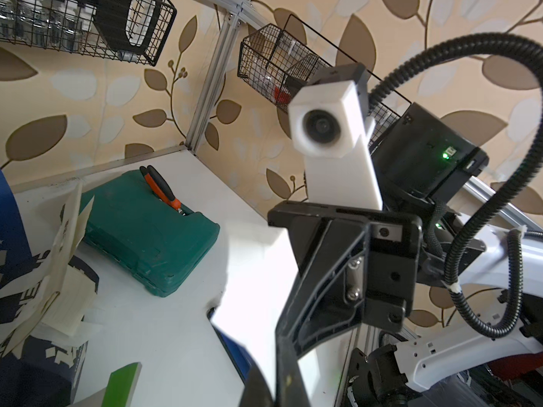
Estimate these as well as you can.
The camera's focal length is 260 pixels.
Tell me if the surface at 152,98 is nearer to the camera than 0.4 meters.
no
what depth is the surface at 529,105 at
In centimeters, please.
It's roughly 49.8 centimeters from the lens.
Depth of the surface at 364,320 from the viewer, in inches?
Its depth is about 6.8 inches.
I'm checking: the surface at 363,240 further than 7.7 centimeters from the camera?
yes
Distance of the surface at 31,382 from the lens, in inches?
Approximately 10.1 inches.
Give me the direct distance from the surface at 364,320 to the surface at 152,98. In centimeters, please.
That's roughly 68.7 centimeters.
